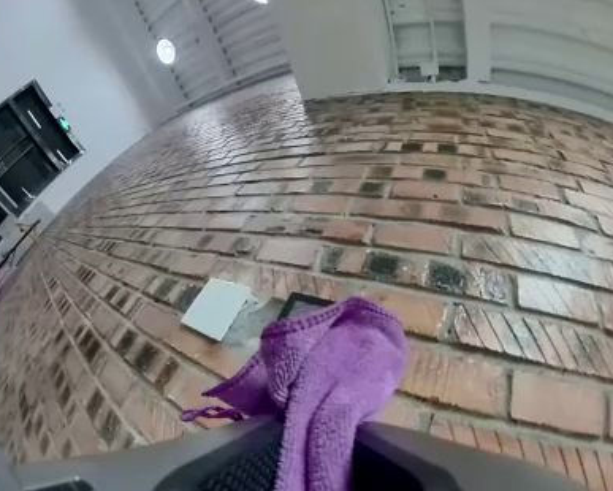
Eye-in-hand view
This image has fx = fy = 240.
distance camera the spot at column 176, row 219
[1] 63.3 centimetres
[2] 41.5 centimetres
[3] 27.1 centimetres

1

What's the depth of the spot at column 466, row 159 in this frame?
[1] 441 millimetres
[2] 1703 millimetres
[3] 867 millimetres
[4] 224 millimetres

1

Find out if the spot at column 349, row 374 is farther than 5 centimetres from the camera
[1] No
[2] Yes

2

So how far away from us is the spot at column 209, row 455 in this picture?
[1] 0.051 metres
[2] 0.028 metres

1

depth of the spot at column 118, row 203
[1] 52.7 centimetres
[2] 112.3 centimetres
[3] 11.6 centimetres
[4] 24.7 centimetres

2

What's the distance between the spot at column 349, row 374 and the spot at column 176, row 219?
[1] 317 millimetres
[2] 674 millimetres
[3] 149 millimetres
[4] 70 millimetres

2

